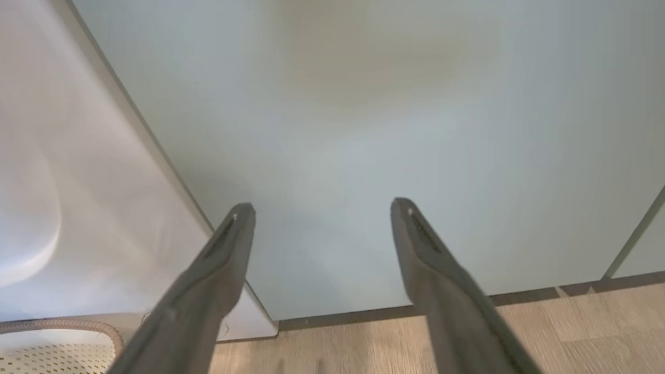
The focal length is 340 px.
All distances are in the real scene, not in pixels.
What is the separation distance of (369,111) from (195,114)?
119mm

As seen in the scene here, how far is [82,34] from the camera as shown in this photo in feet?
0.59

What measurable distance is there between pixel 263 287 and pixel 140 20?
0.30m

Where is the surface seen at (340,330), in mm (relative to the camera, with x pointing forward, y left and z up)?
(511, -13, -217)

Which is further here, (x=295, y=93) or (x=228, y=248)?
(x=295, y=93)

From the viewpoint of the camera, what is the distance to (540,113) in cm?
23.6

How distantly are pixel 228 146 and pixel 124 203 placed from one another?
118mm

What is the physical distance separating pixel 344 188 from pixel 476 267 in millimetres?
203

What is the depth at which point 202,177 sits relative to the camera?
0.861 ft

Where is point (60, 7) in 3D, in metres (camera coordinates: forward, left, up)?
(0.169, 0.150, 0.099)

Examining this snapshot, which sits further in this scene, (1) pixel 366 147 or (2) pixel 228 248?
(1) pixel 366 147

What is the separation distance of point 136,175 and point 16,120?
95mm

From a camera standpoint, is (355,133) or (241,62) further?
(355,133)

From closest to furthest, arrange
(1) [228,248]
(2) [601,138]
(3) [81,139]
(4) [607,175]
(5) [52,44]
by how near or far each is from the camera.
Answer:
(1) [228,248] < (5) [52,44] < (3) [81,139] < (2) [601,138] < (4) [607,175]

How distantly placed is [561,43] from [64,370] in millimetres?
724

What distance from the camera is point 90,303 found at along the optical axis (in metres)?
0.40

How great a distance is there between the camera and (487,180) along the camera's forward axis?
0.28 metres

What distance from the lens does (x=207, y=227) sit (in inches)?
12.42

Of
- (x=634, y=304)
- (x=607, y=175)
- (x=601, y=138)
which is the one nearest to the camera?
(x=601, y=138)

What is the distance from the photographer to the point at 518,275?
0.40m

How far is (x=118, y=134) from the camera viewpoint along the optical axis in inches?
9.08

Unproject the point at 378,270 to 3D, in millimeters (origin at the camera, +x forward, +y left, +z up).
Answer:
(372, -51, -92)

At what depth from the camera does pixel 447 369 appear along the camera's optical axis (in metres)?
0.07
